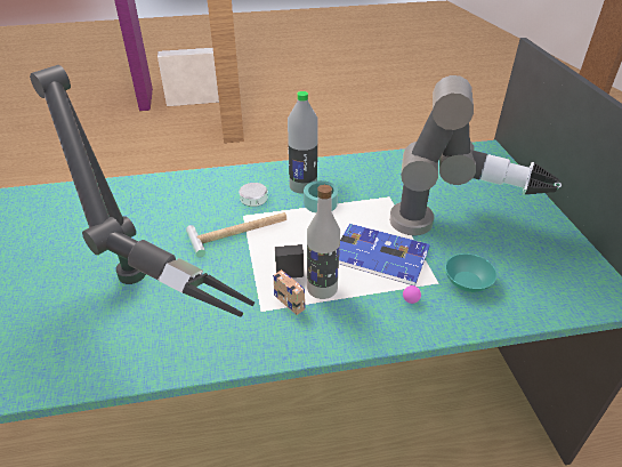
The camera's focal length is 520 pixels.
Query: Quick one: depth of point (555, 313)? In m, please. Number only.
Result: 1.23
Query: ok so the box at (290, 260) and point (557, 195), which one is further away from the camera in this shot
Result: point (557, 195)
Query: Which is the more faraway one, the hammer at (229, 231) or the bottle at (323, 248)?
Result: hammer
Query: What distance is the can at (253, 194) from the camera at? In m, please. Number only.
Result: 1.53
